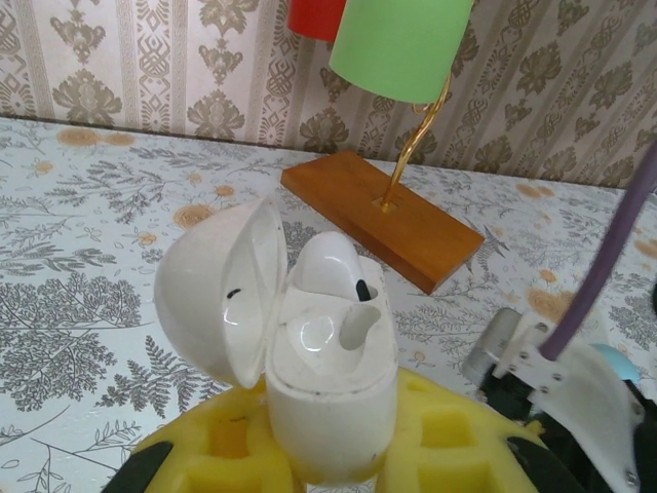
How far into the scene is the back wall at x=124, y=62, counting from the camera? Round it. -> Roughly 0.44 m.
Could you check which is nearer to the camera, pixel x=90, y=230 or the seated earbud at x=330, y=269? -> the seated earbud at x=330, y=269
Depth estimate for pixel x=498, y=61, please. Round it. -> Looks like 0.53 m.
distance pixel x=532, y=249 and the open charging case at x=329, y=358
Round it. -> I get 0.50 m.
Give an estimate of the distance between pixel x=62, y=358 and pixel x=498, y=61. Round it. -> Around 0.58 m, point to point.
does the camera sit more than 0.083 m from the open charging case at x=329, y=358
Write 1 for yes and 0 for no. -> 0
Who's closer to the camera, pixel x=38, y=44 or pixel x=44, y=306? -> I'd say pixel x=44, y=306.
